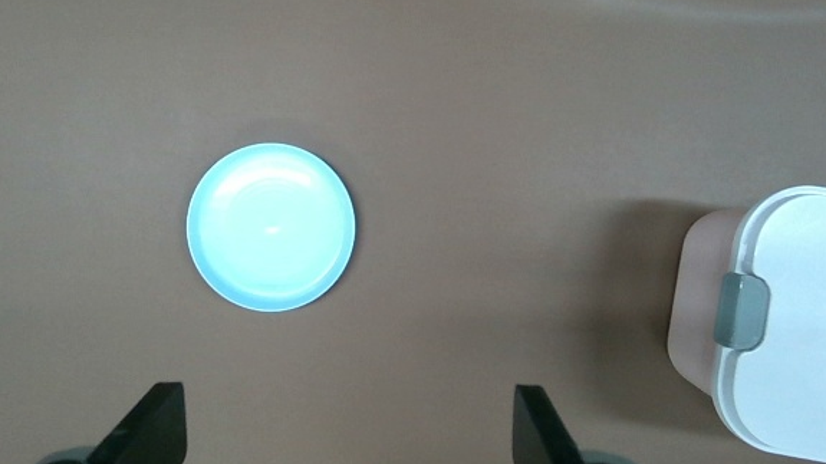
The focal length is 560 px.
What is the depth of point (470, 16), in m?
0.632
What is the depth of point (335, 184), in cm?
61.6
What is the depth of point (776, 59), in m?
0.633
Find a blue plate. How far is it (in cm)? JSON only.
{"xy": [272, 210], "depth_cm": 62.7}
